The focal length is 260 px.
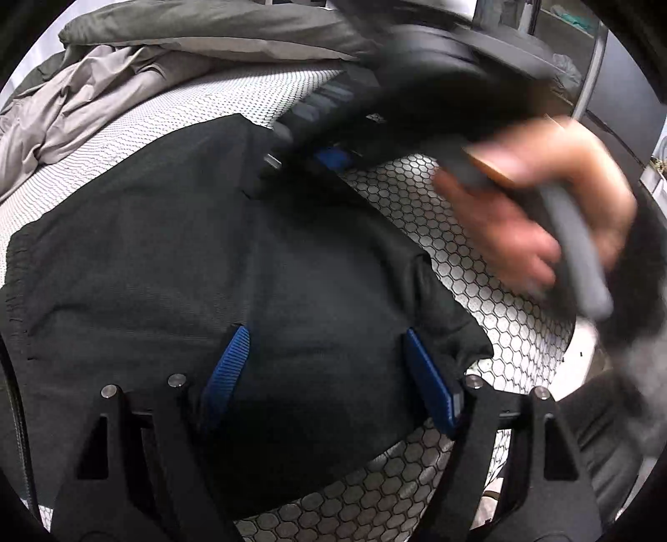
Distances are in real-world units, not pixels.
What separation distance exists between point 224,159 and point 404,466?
0.24 metres

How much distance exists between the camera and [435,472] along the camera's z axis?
0.08 m

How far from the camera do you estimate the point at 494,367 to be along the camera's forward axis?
11.6 cm

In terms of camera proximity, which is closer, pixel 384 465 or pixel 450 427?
pixel 450 427

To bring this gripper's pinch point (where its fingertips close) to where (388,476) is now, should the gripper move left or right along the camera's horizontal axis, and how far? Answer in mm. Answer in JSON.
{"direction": "right", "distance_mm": 28}

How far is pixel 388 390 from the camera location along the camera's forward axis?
10.3 centimetres

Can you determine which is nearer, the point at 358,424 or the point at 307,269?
the point at 358,424

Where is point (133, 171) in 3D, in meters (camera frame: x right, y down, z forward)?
(-0.175, -0.084, 0.172)

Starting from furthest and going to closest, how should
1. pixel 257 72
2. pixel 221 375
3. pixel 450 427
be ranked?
pixel 257 72 > pixel 221 375 > pixel 450 427

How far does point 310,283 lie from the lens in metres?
0.14

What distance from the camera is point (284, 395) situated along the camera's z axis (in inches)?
3.92

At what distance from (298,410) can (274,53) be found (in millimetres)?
601

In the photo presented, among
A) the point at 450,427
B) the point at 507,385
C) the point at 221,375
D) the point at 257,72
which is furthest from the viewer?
the point at 257,72

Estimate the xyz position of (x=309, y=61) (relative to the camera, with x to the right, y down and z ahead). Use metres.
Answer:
(-0.041, -0.464, 0.455)

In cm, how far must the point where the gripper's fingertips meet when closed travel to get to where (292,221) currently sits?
7.2

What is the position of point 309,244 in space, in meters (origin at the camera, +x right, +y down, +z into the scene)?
(-0.010, -0.011, 0.150)

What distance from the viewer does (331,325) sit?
120 mm

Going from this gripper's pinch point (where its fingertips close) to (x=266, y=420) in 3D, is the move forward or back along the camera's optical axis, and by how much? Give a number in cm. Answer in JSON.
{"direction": "back", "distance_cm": 3.8}

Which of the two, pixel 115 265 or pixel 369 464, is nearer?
pixel 369 464

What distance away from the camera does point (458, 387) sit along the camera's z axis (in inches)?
2.66

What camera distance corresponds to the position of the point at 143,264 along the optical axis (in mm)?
125

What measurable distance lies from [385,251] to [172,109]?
0.46 m

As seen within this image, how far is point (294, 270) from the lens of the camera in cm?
13.9

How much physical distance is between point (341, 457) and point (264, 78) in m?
0.58

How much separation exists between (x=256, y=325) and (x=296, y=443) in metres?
0.06

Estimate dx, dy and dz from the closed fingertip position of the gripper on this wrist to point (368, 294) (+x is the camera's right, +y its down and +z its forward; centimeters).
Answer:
(2.2, -1.8, 0.4)

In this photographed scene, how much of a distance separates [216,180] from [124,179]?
0.10m
